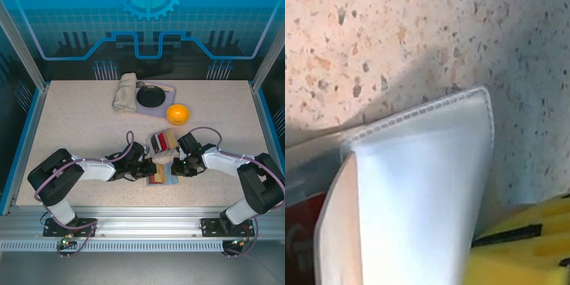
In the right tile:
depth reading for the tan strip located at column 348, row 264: 11 centimeters
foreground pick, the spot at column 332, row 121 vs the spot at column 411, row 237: the spot at column 332, row 121
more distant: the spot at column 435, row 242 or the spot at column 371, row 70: the spot at column 435, row 242
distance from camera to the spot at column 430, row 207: 15 centimeters
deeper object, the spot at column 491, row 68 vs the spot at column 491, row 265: the spot at column 491, row 68
